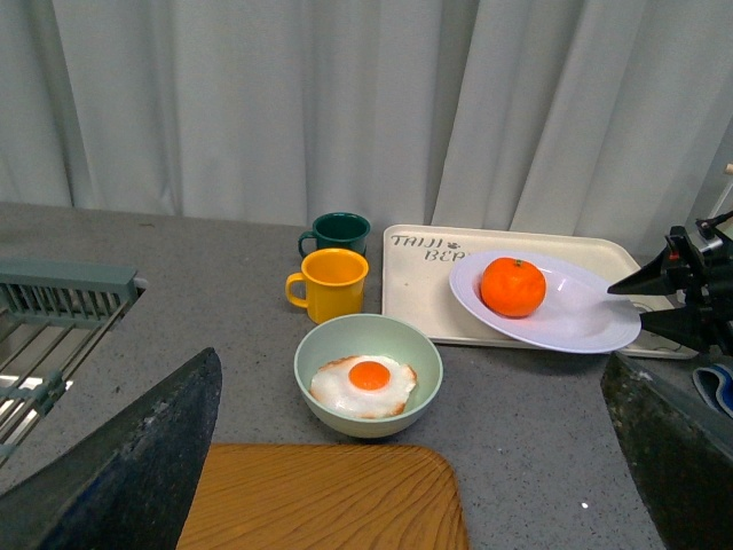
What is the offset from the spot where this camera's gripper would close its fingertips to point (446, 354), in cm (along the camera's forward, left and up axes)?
(41.1, -8.0, -6.3)

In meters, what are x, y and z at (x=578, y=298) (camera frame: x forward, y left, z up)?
(0.607, -0.284, -0.022)

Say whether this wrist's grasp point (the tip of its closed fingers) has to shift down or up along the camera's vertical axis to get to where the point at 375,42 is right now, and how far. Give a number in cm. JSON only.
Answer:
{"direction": "up", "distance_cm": 32.9}

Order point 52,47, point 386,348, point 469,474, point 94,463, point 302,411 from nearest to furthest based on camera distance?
point 94,463
point 469,474
point 302,411
point 386,348
point 52,47

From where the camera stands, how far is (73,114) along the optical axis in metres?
0.683

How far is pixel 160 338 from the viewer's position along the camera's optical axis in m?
0.509

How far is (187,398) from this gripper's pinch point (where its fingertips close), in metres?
0.047

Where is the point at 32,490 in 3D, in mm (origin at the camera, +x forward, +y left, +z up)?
(61, 45, -28)

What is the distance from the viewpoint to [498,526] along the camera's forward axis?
0.346 meters

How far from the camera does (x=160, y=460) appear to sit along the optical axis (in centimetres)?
7.5

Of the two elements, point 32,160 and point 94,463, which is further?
point 32,160

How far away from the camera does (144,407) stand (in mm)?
77

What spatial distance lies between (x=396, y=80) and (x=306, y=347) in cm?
38.6

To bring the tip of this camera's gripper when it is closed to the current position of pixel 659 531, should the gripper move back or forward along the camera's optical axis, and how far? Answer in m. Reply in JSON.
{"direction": "back", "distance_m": 0.019}

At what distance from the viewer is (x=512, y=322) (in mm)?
559

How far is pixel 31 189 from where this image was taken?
2.453 ft

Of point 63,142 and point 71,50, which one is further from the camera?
point 63,142

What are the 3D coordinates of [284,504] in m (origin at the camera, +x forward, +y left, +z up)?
(0.339, 0.060, -0.166)

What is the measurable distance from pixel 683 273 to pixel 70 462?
20.93 inches

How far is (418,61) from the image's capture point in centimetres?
59.1

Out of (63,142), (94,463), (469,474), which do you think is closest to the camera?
(94,463)

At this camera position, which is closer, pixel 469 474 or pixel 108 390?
pixel 469 474

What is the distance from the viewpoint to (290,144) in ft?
2.201

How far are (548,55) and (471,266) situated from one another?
0.292 metres

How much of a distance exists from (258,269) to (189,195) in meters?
0.208

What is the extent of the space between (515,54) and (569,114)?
110 millimetres

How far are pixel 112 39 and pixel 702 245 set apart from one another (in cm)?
74.2
